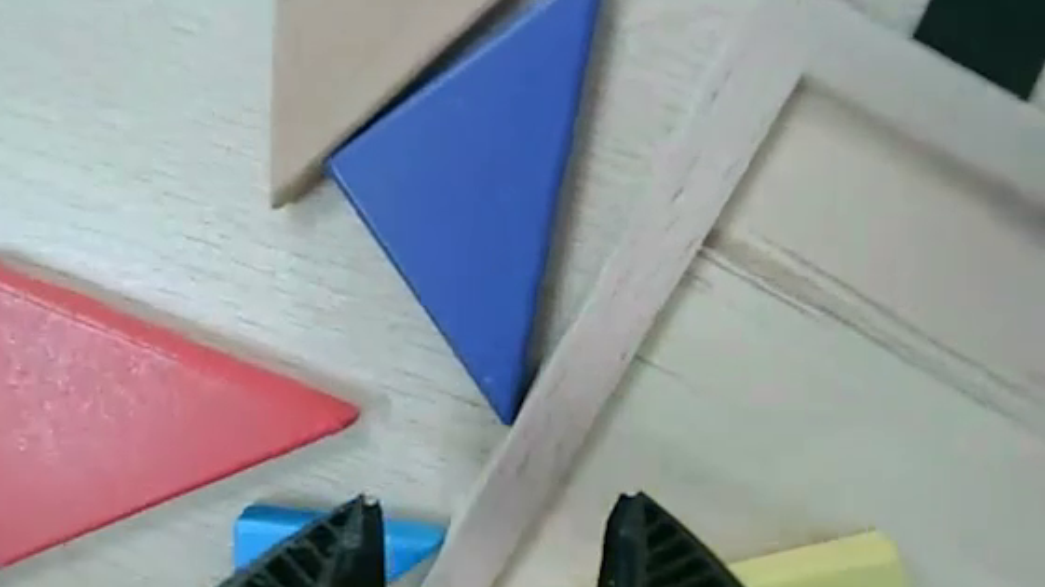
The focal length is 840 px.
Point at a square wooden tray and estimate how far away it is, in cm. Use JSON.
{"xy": [637, 295], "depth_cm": 12.6}
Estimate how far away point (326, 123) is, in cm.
12.6
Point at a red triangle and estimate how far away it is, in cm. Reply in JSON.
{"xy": [81, 427], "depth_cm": 14.3}
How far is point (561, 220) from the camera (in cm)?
13.0
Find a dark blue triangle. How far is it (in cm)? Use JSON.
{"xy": [479, 185], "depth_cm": 12.5}
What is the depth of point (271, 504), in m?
0.15
